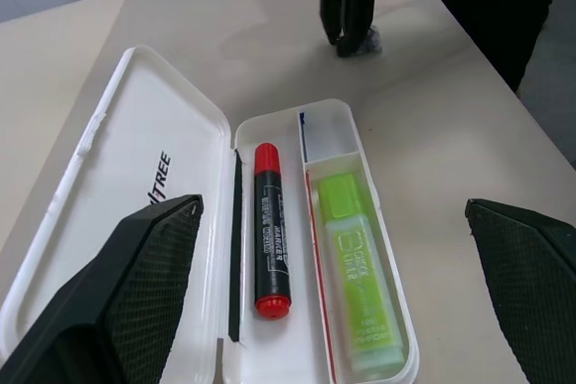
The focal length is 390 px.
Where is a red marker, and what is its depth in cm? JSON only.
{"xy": [269, 230], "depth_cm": 22.4}
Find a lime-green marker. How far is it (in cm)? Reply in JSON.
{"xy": [361, 276], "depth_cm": 20.1}
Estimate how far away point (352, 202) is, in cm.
23.3
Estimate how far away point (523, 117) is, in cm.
26.2
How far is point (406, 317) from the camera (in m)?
0.178
